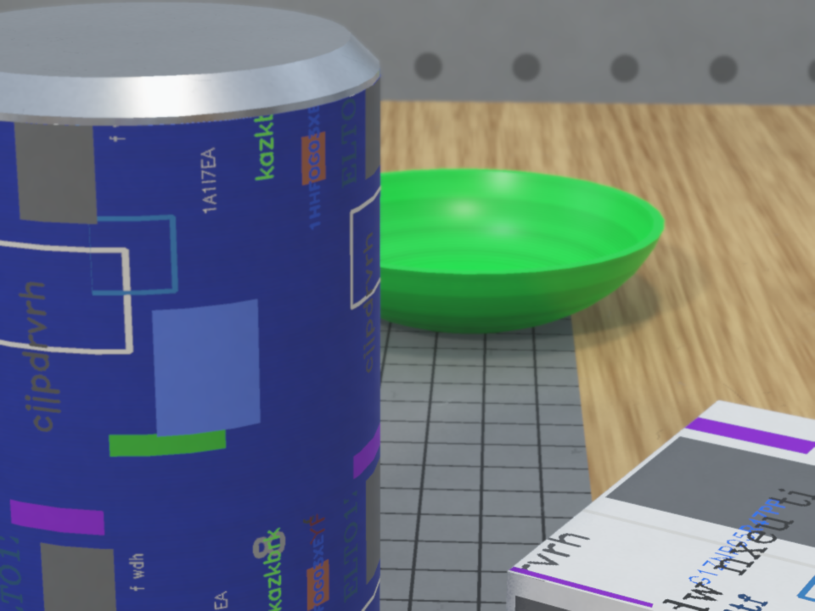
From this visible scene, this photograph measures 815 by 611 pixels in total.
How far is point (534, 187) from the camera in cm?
56.5

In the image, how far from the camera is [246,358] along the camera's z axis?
23.6 cm

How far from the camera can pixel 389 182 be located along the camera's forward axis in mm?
565

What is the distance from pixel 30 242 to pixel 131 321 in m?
0.016

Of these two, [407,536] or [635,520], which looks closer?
[635,520]

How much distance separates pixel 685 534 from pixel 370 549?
78 mm

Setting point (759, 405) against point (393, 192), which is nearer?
point (759, 405)

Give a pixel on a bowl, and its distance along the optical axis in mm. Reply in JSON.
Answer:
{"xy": [504, 238], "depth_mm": 561}

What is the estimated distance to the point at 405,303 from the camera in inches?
18.96

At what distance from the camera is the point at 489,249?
56.0 centimetres

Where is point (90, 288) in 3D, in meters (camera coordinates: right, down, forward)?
(-0.039, -0.002, 0.228)

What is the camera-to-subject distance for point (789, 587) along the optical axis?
0.995ft

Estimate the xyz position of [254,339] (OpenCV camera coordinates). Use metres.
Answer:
(-0.019, 0.004, 0.236)

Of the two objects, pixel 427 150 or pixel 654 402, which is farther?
pixel 427 150

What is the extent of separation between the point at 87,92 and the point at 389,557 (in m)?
0.174

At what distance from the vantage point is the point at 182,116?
0.731ft

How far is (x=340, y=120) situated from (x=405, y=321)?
258mm

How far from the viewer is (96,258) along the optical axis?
0.227m
